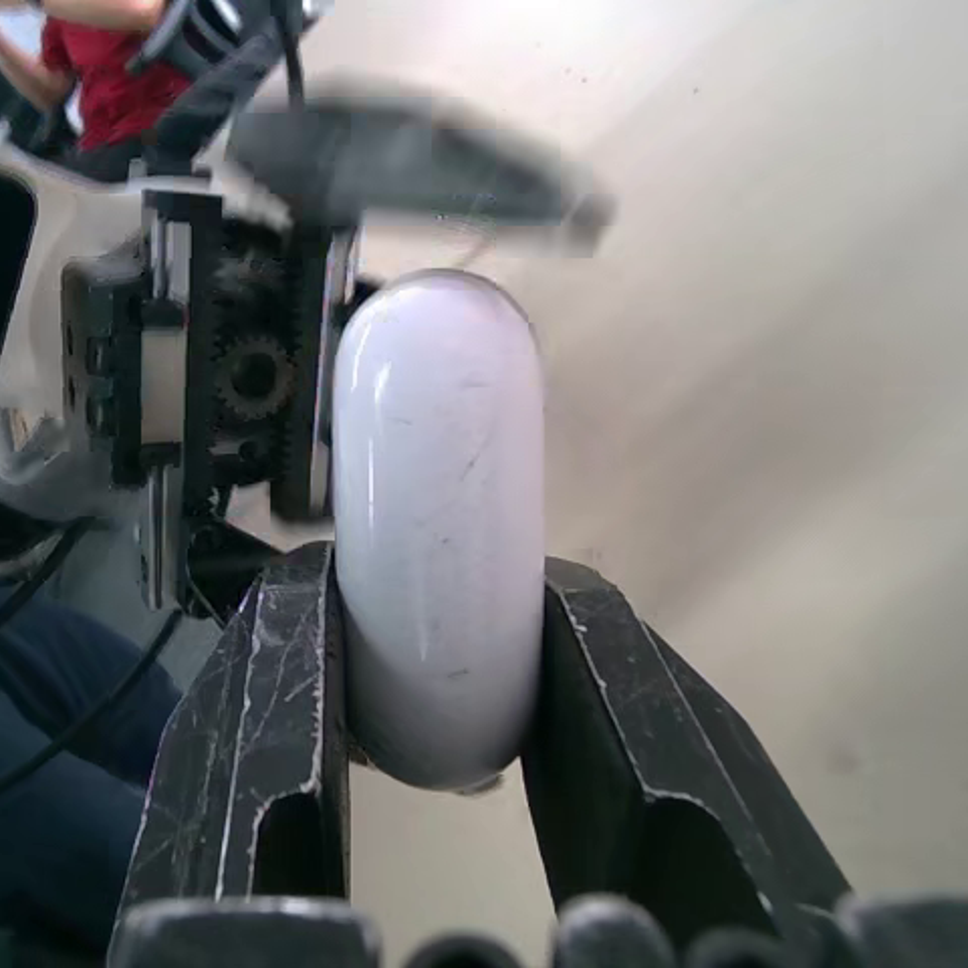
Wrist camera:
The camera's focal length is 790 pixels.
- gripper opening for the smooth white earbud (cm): 2.0
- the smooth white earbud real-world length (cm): 4.9
